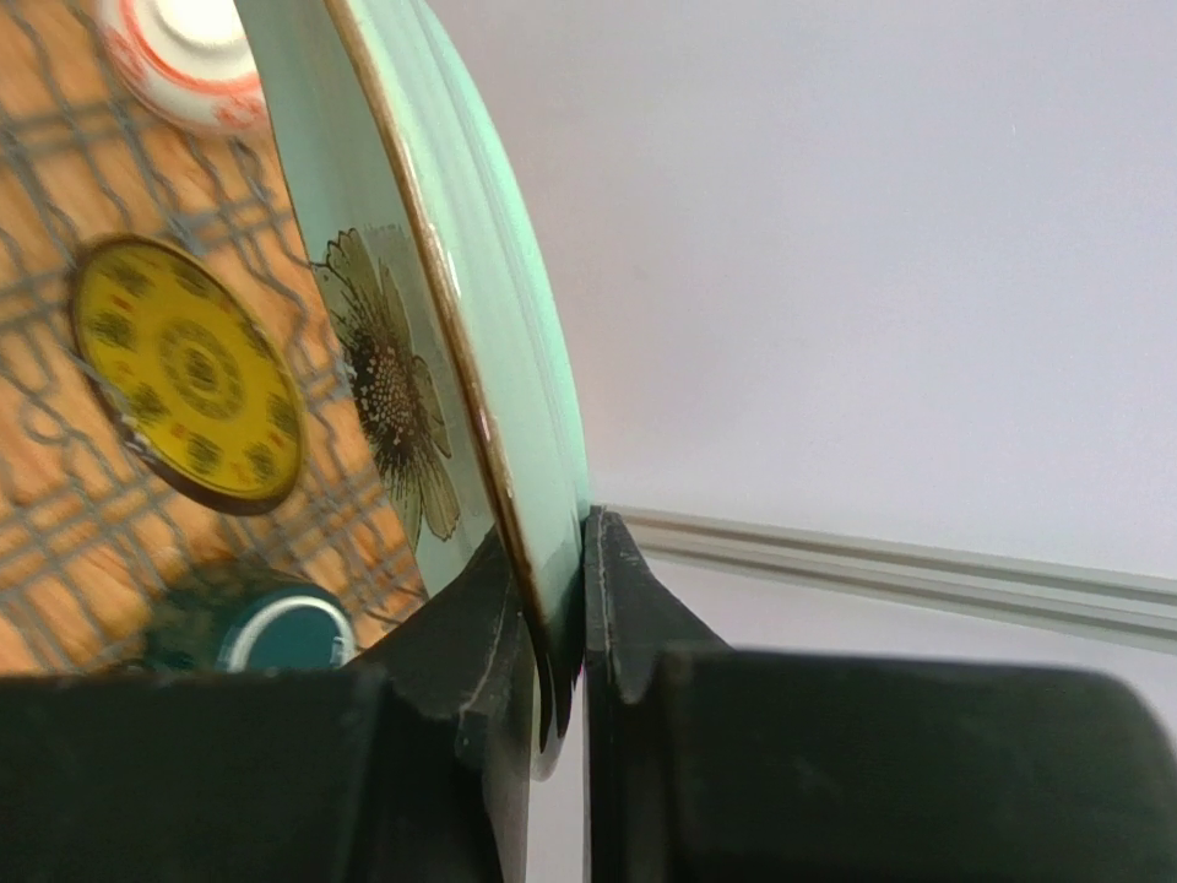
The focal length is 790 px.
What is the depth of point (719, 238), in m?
0.477
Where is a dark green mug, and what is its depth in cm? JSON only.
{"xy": [270, 634], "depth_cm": 39.8}
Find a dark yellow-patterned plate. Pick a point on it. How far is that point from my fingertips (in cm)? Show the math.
Where the fingertips would meet: at (552, 530), depth ≈ 14.9 cm
Dark yellow-patterned plate: at (186, 377), depth ≈ 40.0 cm
Forward = object depth - fingertip depth = 40.0 - 14.9 = 25.1 cm
Right of the fingertips ≈ -18.6 cm
Down from the fingertips ≈ -4.8 cm
Total distance = √(forward² + right² + down²) = √(25.1² + (-18.6)² + (-4.8)²) = 31.6 cm
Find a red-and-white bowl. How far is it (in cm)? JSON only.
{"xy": [178, 45], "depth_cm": 38.0}
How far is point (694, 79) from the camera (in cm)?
42.1
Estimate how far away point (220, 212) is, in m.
0.464
